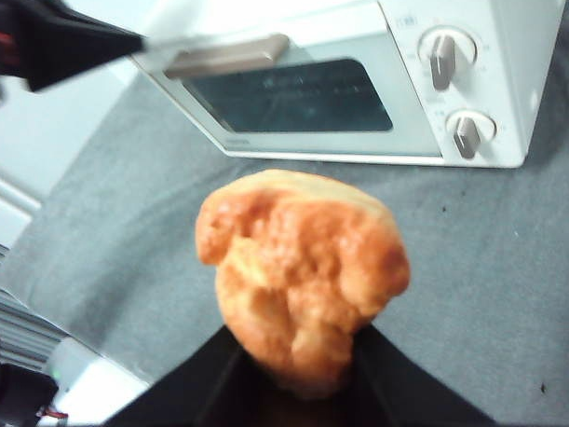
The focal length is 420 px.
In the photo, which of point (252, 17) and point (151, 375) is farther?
point (151, 375)

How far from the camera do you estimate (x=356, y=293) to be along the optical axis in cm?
8.3

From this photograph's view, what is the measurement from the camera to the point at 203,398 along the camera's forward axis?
0.241ft

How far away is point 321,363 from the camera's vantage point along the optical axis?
0.275 ft

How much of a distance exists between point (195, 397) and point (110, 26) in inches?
14.10

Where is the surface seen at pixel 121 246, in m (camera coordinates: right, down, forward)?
(-0.239, 0.049, 0.627)

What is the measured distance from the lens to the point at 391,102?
34.0 centimetres

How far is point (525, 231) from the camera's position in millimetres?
336

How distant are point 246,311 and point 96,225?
68.2 cm

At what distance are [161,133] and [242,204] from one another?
0.708 meters

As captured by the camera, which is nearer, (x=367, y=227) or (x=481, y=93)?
(x=367, y=227)

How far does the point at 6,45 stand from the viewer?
0.324 meters

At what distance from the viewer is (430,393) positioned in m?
0.074

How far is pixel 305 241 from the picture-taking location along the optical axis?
0.274 feet

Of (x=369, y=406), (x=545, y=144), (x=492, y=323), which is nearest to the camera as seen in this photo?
(x=369, y=406)

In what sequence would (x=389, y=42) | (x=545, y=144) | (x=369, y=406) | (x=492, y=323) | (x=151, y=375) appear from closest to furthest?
(x=369, y=406)
(x=389, y=42)
(x=492, y=323)
(x=545, y=144)
(x=151, y=375)

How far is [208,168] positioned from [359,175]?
25.3 cm

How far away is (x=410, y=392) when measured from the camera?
73 mm

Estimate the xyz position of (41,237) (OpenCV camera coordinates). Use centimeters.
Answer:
(-43.8, 4.3, 77.5)

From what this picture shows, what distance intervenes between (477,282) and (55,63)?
0.382 meters

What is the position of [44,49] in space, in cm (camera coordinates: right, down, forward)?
(-18.7, -12.8, 33.3)

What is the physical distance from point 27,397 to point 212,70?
1.457ft
